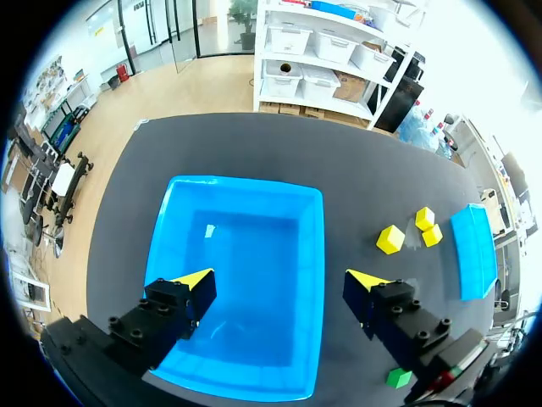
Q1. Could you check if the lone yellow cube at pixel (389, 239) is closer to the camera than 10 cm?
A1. no

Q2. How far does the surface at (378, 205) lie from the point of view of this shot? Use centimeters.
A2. 27.7

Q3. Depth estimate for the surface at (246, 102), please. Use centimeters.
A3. 144.4

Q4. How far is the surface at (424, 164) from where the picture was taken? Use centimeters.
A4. 35.6

